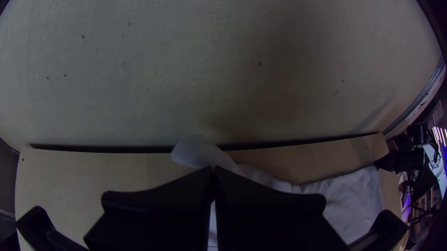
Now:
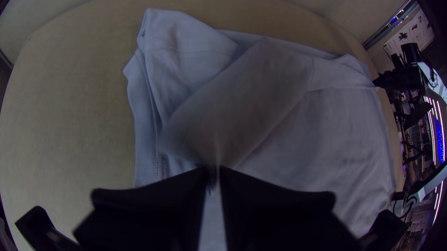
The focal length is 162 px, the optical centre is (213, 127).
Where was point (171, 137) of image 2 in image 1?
out of view
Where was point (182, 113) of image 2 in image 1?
out of view
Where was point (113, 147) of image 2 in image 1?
out of view
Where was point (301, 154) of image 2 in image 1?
out of view
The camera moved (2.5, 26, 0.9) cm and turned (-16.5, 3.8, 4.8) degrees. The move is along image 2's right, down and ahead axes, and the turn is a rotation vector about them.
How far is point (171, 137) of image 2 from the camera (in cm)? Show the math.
Same point in image 1: out of view, so can't triangulate
Depth ≈ 12.4 cm
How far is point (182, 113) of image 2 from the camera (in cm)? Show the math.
Same point in image 1: out of view, so can't triangulate
Depth ≈ 12.8 cm
